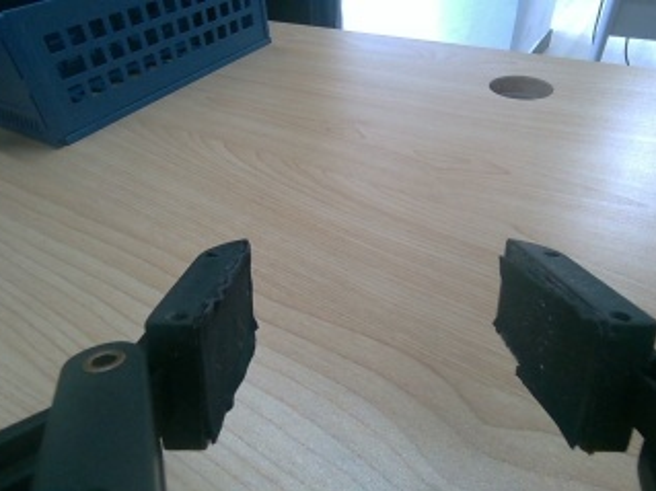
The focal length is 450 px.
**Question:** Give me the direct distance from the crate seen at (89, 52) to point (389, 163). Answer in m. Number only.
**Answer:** 0.234

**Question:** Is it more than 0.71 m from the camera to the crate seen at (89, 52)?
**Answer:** No

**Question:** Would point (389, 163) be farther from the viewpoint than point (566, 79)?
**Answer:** No

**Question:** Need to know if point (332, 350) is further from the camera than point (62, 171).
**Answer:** No

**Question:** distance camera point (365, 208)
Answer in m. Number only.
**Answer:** 0.248

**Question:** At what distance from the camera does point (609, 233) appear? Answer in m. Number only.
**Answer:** 0.220

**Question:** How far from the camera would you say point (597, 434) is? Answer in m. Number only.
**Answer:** 0.072

